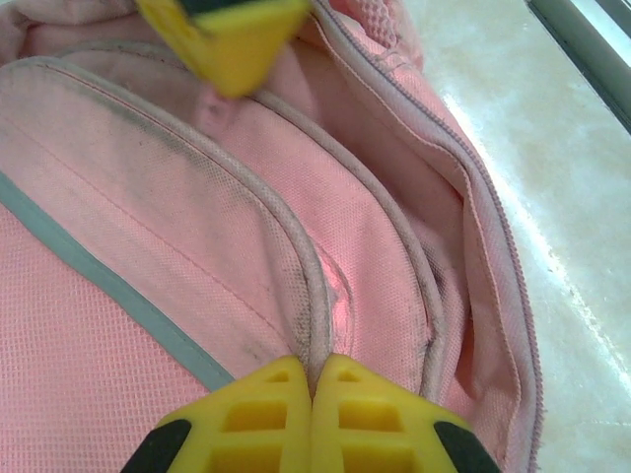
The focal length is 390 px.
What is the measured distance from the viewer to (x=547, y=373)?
0.484ft

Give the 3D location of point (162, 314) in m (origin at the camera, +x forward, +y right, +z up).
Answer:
(0.115, -0.044, -0.022)

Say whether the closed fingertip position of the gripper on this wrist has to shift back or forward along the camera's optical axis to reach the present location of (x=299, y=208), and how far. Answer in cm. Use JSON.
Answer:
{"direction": "forward", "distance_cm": 3.2}

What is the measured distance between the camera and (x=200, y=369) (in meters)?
0.109

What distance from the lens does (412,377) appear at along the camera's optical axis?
4.23 inches

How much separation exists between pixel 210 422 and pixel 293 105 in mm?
110

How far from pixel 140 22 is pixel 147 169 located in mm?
79

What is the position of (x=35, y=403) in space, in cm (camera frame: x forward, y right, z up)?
(11.6, -8.3, -5.0)

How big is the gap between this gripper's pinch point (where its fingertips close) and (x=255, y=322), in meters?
0.023

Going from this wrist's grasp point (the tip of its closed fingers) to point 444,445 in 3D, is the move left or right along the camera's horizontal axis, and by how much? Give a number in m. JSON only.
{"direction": "right", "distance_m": 0.020}

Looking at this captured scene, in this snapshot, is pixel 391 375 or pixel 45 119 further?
pixel 45 119

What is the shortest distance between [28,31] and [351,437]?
0.706 ft

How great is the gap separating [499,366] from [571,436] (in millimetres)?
67

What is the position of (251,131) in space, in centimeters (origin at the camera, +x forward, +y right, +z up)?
(13.8, -2.0, 3.9)

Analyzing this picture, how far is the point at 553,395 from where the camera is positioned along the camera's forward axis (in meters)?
0.145

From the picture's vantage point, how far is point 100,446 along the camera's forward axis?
109 millimetres

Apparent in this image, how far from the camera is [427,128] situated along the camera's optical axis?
111 millimetres

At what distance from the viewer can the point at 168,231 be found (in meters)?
0.121

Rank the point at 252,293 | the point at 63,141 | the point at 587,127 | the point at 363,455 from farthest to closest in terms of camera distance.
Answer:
the point at 587,127, the point at 63,141, the point at 252,293, the point at 363,455

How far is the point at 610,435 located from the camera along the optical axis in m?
0.139

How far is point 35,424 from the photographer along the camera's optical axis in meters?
0.114

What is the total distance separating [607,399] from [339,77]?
0.499 feet

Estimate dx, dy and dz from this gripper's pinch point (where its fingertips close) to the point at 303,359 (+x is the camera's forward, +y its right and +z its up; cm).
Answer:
(0.1, -0.2, 0.5)

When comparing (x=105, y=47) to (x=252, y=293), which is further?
(x=105, y=47)

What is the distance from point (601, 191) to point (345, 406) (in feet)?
0.501

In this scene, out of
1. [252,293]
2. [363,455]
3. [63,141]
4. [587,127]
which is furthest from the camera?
[587,127]

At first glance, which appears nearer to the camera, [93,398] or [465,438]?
[465,438]
